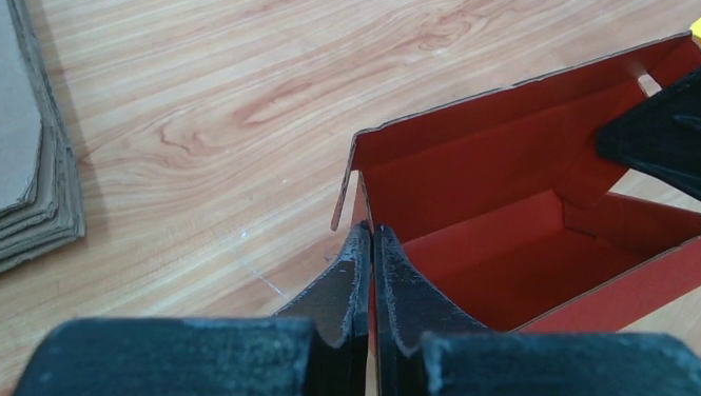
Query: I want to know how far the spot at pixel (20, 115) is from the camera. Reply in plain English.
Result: That's 8.4 in.
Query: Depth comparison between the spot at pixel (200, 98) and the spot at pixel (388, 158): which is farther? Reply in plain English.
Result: That would be the spot at pixel (200, 98).
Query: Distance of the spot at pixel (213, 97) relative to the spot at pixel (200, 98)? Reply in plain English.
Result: Looks like 0.3 in.
